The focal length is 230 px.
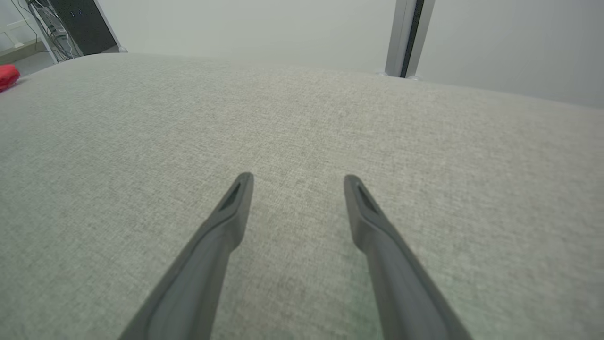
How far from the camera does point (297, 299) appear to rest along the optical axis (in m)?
0.089

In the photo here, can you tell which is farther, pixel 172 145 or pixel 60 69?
pixel 60 69

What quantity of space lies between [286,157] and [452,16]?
0.453m

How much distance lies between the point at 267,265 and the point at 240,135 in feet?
0.328

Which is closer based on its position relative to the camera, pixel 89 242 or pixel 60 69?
pixel 89 242

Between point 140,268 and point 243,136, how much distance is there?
0.326ft

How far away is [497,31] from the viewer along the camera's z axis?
0.379 metres

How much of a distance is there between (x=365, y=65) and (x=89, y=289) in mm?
559

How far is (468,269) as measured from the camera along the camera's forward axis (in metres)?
0.092

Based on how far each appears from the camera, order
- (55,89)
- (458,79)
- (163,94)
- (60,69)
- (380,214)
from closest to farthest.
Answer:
(380,214)
(163,94)
(55,89)
(60,69)
(458,79)

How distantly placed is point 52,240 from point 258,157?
0.120 metres

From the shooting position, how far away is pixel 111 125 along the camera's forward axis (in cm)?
19.3

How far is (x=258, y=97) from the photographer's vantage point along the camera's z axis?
0.213m

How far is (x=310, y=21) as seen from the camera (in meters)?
0.508

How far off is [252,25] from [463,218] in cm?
63.4

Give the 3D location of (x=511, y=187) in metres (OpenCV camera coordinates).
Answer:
(0.113, 0.011, 0.120)

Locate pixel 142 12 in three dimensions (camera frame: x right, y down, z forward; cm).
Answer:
(-50.3, -48.9, 70.8)

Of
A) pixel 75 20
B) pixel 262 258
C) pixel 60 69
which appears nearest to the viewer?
pixel 262 258

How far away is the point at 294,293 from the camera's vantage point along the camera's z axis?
0.297ft

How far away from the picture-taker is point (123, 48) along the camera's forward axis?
86.6cm

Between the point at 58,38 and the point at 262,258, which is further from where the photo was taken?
the point at 58,38

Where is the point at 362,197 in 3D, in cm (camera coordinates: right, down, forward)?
(2.4, 1.2, 9.1)

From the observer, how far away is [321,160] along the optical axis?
144mm
